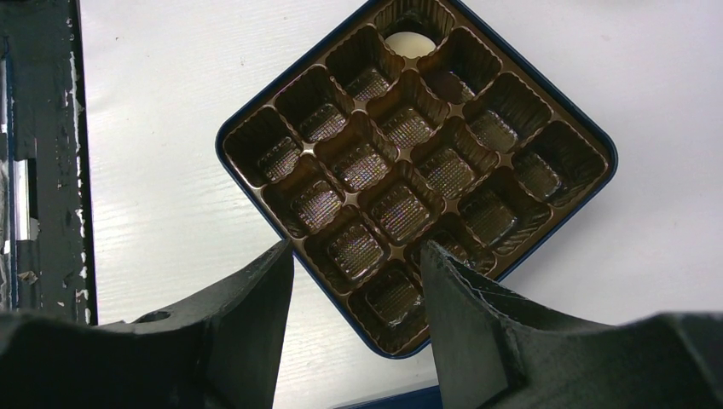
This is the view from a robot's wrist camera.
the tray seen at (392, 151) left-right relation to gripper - Right
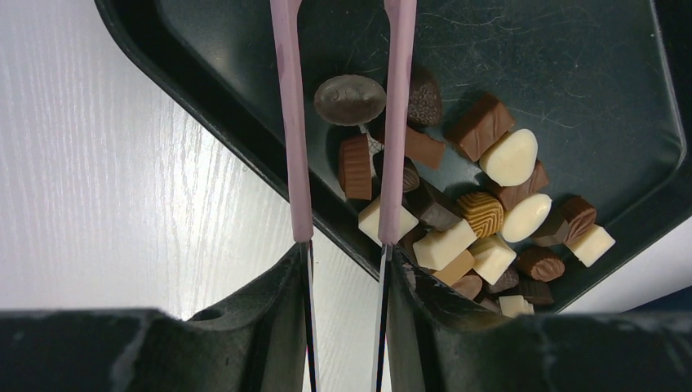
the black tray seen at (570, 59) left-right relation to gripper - Right
